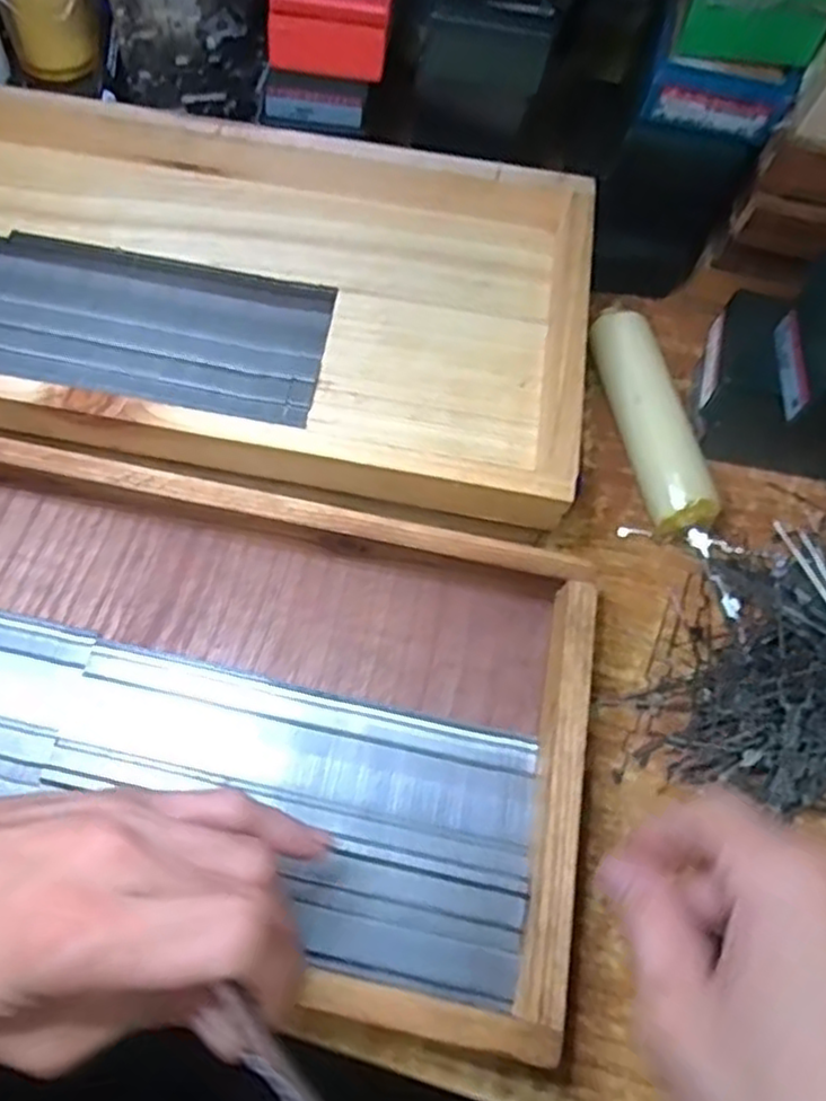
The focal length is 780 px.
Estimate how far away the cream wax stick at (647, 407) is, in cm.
40.6
